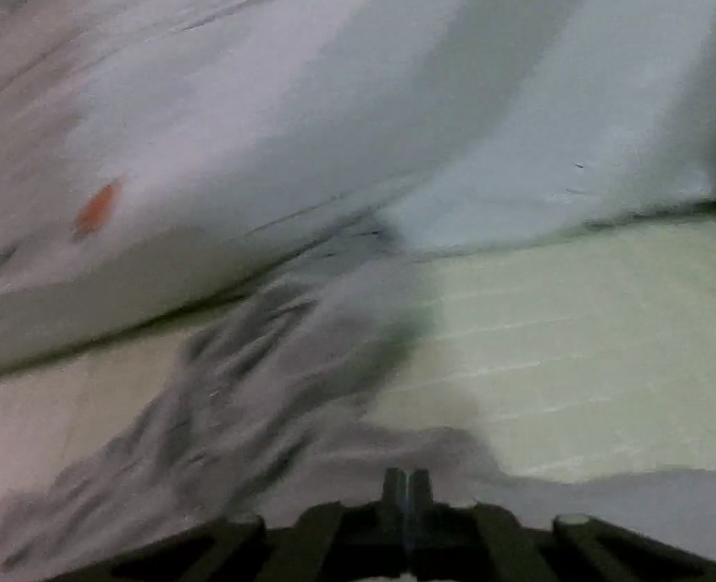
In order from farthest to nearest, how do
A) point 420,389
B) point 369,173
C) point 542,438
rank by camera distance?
point 369,173
point 420,389
point 542,438

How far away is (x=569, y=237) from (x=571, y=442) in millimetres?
252

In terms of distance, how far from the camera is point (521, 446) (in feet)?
0.93

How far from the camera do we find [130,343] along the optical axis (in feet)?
1.58

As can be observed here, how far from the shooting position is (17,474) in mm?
367

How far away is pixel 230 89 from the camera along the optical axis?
378mm

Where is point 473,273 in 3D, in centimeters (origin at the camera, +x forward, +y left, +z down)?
(45.1, -10.2, -1.6)

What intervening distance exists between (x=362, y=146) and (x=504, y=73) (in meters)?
0.14

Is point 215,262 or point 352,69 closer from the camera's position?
point 352,69

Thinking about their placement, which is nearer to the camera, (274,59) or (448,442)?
(448,442)

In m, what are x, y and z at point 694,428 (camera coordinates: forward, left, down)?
(0.253, -0.200, 0.078)

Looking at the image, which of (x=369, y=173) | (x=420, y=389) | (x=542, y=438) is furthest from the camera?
(x=369, y=173)

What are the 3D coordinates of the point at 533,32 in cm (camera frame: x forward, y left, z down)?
(37.2, -13.7, -21.8)

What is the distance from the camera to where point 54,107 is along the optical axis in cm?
37.7

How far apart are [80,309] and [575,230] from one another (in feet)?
1.63

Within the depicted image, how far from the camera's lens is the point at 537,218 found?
465 mm

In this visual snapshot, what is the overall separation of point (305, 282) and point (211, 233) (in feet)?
0.32

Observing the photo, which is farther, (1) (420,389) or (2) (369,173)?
(2) (369,173)

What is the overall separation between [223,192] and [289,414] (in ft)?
0.67

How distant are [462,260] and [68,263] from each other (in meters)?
0.38

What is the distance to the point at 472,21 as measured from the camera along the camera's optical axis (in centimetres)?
36.1

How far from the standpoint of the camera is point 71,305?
464 mm

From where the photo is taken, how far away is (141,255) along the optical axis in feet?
1.45
